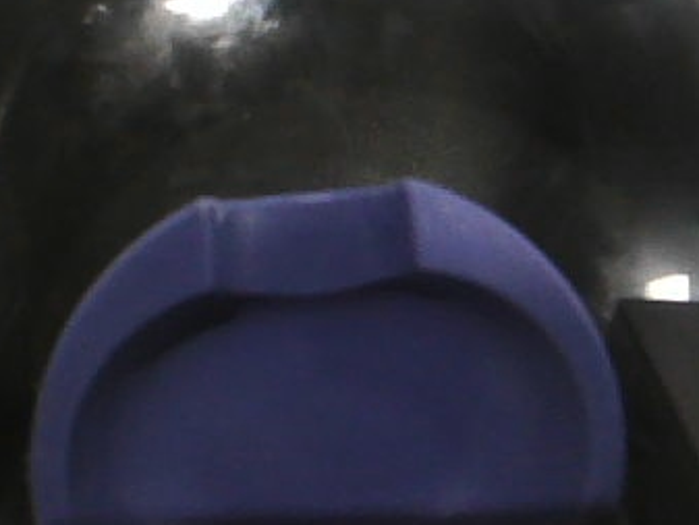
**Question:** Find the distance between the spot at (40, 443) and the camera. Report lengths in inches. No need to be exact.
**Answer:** Maybe 4 in.

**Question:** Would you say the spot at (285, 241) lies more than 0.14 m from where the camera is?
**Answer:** nope

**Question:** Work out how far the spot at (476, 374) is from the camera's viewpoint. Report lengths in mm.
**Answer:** 92 mm.

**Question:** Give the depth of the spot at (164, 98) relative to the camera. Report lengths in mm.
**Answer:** The camera is 179 mm from the spot at (164, 98).

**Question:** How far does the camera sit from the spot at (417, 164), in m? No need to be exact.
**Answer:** 0.18 m from the camera.

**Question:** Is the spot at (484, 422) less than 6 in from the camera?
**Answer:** yep

